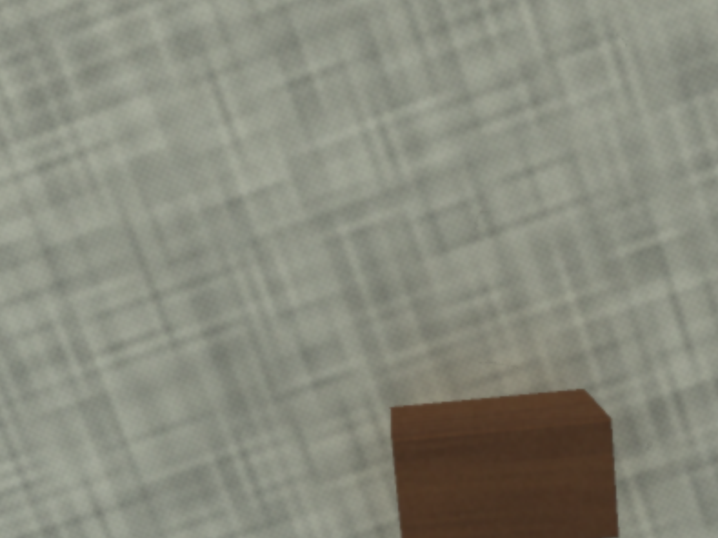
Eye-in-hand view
Measured from the camera, the block at (x=504, y=473) is 23.3 centimeters away.
Between pixel (x=213, y=522) and pixel (x=433, y=462), the one that lies farther from the camera is pixel (x=213, y=522).
The distance between the lens and pixel (x=573, y=2) is 25.6 centimeters.
The scene depth at pixel (x=378, y=151) is 26.0 centimeters.
In this image, the depth of pixel (x=273, y=337) is roughly 26.5 centimeters.
The depth of pixel (x=280, y=360) is 26.6 centimeters.
Pixel (x=378, y=151) and the block at (x=504, y=473) are 8.3 centimeters apart.
